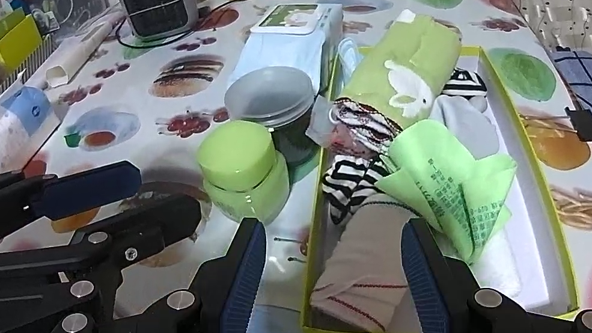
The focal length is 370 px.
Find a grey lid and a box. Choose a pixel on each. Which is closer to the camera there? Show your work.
Grey lid: at (270, 97), depth ≈ 27.8 cm
Box: at (534, 229), depth ≈ 21.8 cm
Compare the depths: 21.8 < 27.8
Closer to the camera: box
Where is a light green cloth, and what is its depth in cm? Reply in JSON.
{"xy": [457, 192], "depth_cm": 20.1}
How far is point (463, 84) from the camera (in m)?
0.310
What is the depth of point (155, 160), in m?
0.321
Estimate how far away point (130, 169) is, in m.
0.167
